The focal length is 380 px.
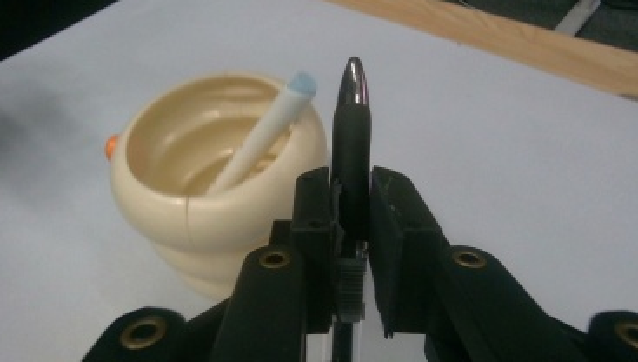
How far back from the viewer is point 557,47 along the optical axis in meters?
0.37

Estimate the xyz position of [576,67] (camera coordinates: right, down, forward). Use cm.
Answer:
(23.9, -10.6, 35.2)

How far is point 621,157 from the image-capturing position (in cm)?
26.2

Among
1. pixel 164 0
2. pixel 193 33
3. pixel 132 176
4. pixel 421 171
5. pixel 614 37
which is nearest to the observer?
pixel 132 176

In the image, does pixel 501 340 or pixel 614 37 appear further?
pixel 614 37

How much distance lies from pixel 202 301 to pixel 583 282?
0.22 meters

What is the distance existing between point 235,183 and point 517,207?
0.603 feet

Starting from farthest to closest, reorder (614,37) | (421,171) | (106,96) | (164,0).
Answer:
(614,37) > (164,0) > (106,96) > (421,171)

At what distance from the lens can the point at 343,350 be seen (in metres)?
0.09

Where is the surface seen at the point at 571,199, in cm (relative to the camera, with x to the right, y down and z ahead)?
(16.3, 1.2, 24.6)

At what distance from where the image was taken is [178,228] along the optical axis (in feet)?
0.49

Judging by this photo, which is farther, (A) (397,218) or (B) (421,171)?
(B) (421,171)

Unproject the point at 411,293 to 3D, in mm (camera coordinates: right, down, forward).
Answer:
(18, 22, 76)

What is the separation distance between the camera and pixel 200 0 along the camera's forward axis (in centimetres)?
45.5

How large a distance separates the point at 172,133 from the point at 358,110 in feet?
0.45

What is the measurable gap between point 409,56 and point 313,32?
0.345 feet

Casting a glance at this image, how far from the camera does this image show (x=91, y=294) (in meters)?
0.23

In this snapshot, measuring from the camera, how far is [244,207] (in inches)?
5.94

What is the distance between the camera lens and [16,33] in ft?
1.61

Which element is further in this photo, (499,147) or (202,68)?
(202,68)

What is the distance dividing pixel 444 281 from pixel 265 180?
9.9cm

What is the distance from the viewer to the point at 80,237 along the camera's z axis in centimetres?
26.1

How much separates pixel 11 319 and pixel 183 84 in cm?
18.5
